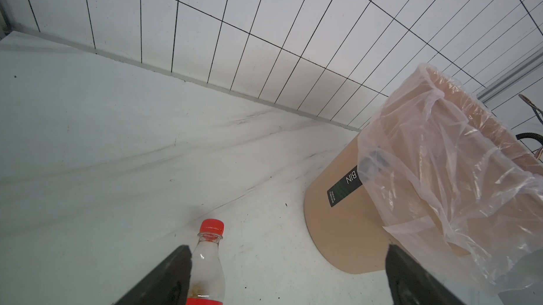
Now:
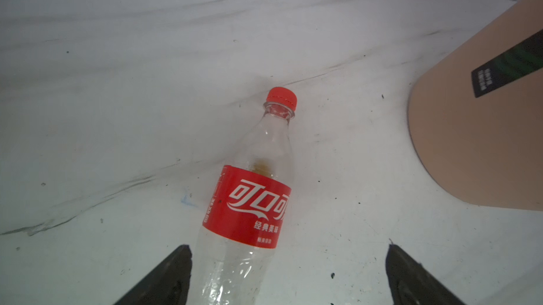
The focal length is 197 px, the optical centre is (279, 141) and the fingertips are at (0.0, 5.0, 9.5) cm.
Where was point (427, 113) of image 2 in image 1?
[313, 214]
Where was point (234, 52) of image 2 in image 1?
[171, 190]
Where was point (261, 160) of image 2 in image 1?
[197, 285]
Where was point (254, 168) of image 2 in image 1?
[192, 294]
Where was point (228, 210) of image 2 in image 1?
out of view
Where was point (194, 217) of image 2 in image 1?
out of view
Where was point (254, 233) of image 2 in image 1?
out of view
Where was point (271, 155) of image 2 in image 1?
[205, 277]
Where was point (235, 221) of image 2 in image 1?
out of view
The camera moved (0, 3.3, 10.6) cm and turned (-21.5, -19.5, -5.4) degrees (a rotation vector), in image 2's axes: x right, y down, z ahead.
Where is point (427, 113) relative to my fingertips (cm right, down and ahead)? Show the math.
In image 1: (313, 214)
Lens distortion: small
Corrected for the turn = (313, 214) rotated by (21.5, 19.5, 5.4) degrees = (380, 146)
Parallax in x = 380 - 427 = -47 px
Pixels from centre = 380 - 279 = 101 px
Depth = (focal length * move right - pixels from centre * move ahead) / parallax = (197 * 0 - 101 * 10.6) / (-47) = (0 - 1070.6) / (-47) = -1070.6 / (-47) = 22.8 cm
Right of the camera: about 17.0 cm
Down from the camera: about -3.0 cm
From the fingertips = (right, down, depth) - fingertips = (17.0, -3.0, 22.8) - (0.0, 5.0, 9.5) = (17.0, -8.0, 13.3) cm
Between the fingers? no
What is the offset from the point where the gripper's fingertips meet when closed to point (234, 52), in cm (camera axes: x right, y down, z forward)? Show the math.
In image 1: (171, 190)
Lens distortion: small, but non-square pixels can throw off triangulation
Depth by eye: about 22.6 cm
Right of the camera: about -5.1 cm
Down from the camera: about -9.5 cm
From the fingertips = (right, down, depth) - fingertips = (-5.1, -9.5, 22.6) - (0.0, 5.0, 9.5) = (-5.1, -14.5, 13.1) cm
Between the fingers? no
